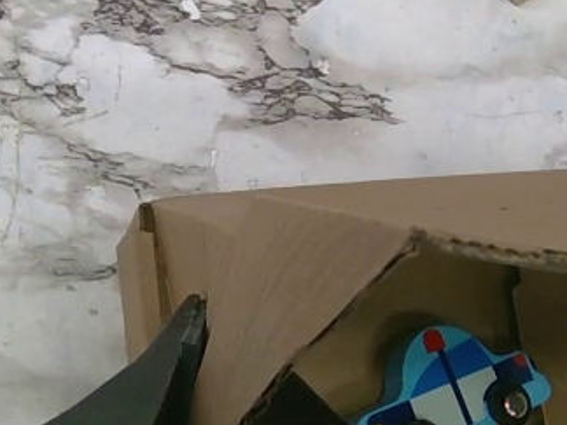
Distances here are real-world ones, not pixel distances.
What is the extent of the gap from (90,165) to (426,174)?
0.132 metres

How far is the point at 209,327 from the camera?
118mm

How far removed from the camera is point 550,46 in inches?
12.28

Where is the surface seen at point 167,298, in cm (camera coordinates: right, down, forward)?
(-3.1, 2.3, 18.1)

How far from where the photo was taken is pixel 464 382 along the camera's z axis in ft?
0.813

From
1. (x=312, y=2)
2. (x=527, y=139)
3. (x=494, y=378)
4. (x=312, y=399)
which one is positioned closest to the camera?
(x=312, y=399)

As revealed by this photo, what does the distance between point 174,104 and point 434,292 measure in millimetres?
123

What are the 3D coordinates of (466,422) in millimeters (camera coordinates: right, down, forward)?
(64, 74, 243)

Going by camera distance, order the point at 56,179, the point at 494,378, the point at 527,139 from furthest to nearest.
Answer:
1. the point at 527,139
2. the point at 494,378
3. the point at 56,179

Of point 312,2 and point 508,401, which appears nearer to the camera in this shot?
point 508,401

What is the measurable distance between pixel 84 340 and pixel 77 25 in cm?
10.9

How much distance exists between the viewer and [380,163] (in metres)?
0.273

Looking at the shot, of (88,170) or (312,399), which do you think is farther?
(88,170)

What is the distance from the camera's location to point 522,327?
27.3 cm

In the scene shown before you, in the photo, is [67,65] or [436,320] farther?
[436,320]

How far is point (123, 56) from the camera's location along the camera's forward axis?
24.3cm

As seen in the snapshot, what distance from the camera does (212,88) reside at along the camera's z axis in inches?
9.96

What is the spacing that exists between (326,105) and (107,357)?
0.125 meters

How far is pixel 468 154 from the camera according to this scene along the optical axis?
288 mm

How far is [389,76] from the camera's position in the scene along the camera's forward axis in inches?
11.04

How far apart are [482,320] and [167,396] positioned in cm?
20.9

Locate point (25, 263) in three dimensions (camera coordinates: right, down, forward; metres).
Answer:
(-0.085, 0.017, 0.221)

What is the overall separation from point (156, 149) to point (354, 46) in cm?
9.2
